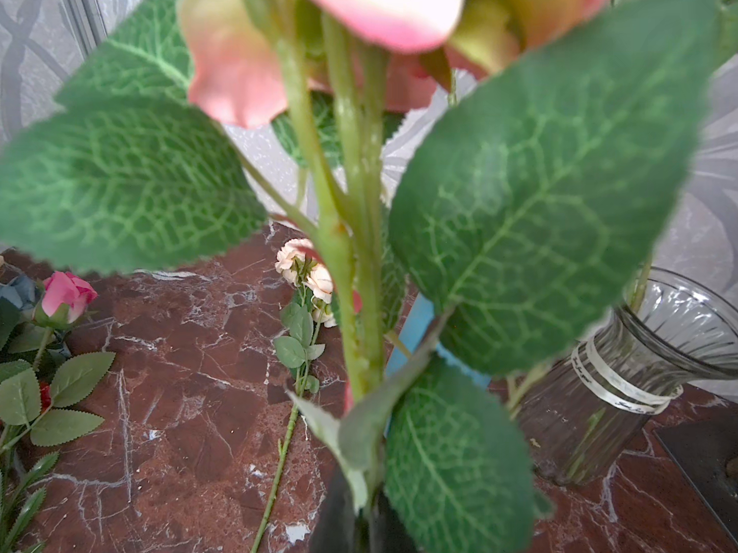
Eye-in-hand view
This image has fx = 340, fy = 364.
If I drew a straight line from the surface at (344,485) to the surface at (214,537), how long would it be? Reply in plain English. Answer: Estimated: 12.2 in.
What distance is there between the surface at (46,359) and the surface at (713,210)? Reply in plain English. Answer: ~29.9 in
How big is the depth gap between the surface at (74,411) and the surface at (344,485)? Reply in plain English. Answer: 10.3 in, approximately.
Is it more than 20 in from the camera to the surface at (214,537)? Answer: no
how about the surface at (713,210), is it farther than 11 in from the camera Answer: yes
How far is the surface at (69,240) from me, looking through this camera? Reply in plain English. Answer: It's about 2.2 in away.
